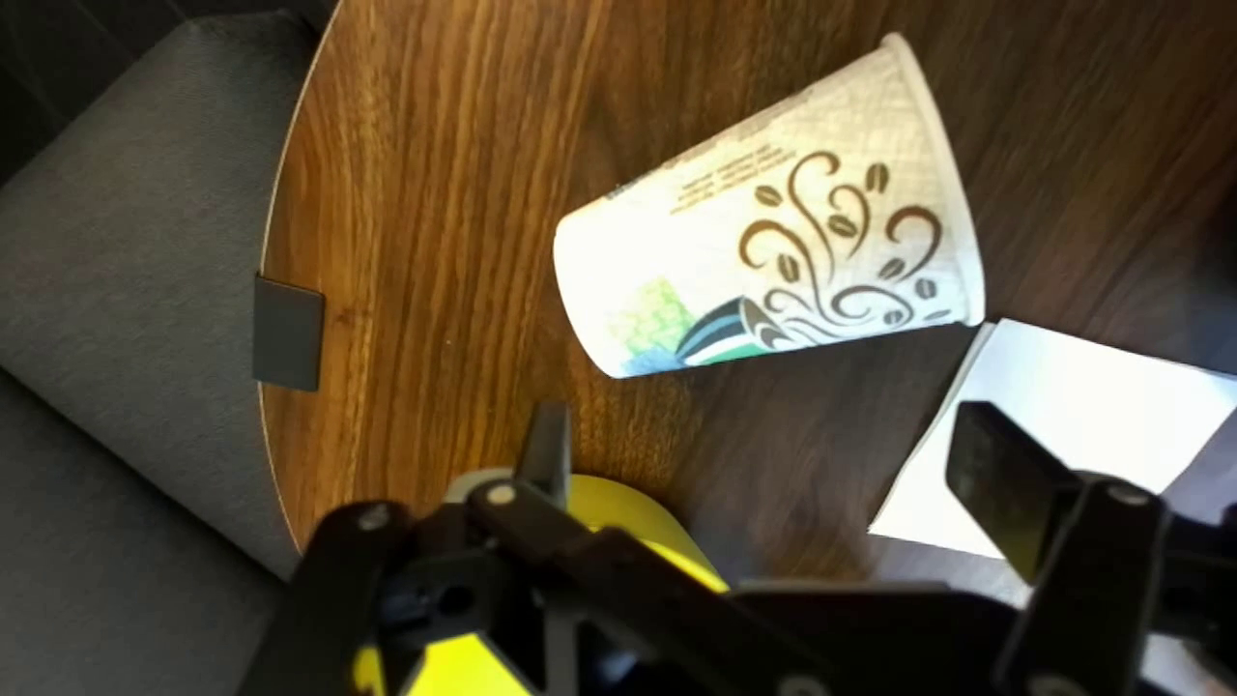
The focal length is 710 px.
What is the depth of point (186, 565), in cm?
124.0
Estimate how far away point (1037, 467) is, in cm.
12.6
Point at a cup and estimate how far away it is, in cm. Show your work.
Pixel: (773, 231)
Edge pixels: (561, 295), (958, 172)
Span in pixels = sqrt((958 - 561)^2 + (295 - 172)^2) = 416 px
True span: about 11.4 cm
Distance from the camera = focal length * true span / span in pixels = 710 * 11.4 / 416 = 19.5 cm
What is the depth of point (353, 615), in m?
0.088
